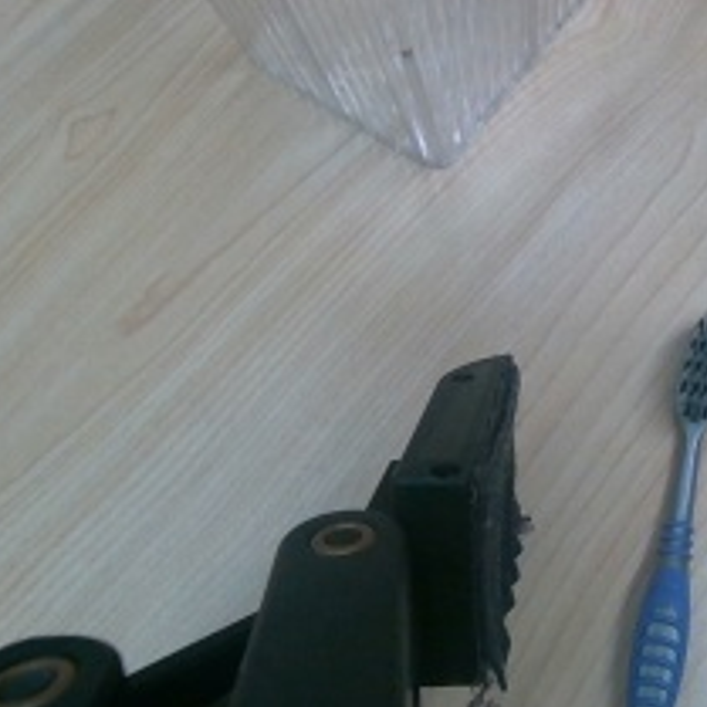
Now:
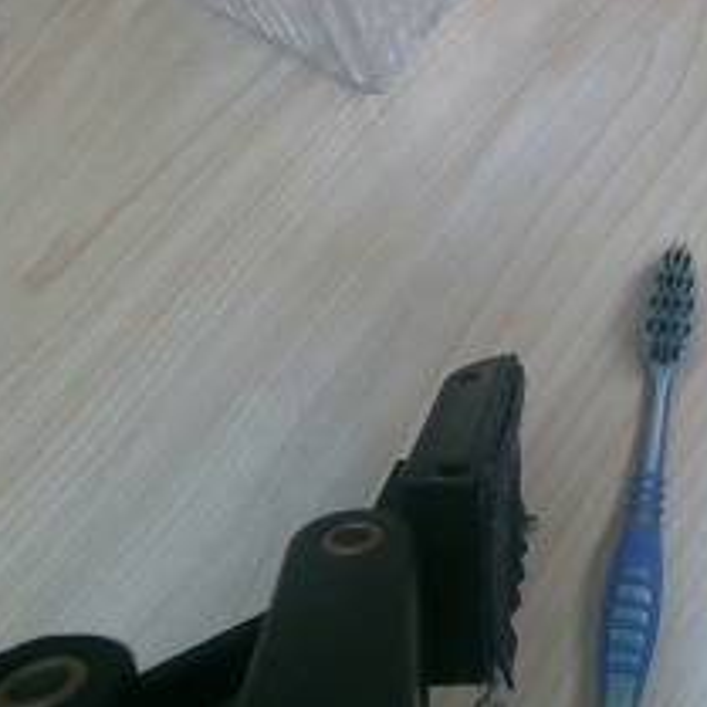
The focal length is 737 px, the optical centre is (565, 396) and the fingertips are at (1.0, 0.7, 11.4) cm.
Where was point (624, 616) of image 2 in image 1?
[653, 653]
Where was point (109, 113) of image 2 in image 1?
[204, 178]
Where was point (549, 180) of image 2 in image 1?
[594, 252]
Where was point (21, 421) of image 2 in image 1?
[108, 449]
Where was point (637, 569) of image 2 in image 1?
[667, 610]
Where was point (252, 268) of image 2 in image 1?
[323, 320]
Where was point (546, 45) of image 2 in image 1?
[594, 132]
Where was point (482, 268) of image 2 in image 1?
[531, 328]
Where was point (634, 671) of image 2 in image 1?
[660, 705]
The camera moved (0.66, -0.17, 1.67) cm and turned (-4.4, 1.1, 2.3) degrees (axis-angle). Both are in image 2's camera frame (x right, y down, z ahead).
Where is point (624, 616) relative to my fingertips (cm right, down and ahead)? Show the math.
Same point in image 1: (653, 653)
Lens distortion: small
With the camera's turn undone = (653, 653) rotated by (4.4, -1.1, -2.3) degrees = (646, 587)
Disparity in y = 587 - 616 = -29 px
Pixels from centre = 587 - 396 = 191 px
Depth = (focal length * move down - pixels from centre * move ahead) / disparity = (737 * (-0.17) - 191 * 1.67) / (-29) = (-125.29 - 318.97) / (-29) = -444.26 / (-29) = 15.3 cm
Right of the camera = (x - centre x) * depth / focal length = (624 - 565) * 15.3 / 737 = 1.2 cm
Down from the camera = (y - centre y) * depth / focal length = (616 - 396) * 15.3 / 737 = 4.6 cm
Offset = (right, down, depth) - fingertips = (1.2, 4.6, 15.3) - (1.0, 0.7, 11.4) = (0.2, 3.9, 3.9) cm
Between the fingers? no
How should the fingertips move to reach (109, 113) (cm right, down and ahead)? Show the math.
Same point in image 1: (204, 178)
Lens distortion: small
With the camera's turn undone = (204, 178) rotated by (4.4, -1.1, -2.3) degrees = (167, 128)
Disparity in x = 167 - 109 = 58 px
Pixels from centre = 167 - 565 = -398 px
Depth = (focal length * move right - pixels from centre * move ahead) / disparity = (737 * 0.66 - (-398) * 1.67) / 58 = (486.42 - (-664.66)) / 58 = 1151.08 / 58 = 19.8 cm
Right of the camera: about -12.4 cm
Down from the camera: about -7.7 cm
Offset = (right, down, depth) - fingertips = (-12.4, -7.7, 19.8) - (1.0, 0.7, 11.4) = (-13.4, -8.4, 8.4) cm
Between the fingers? no
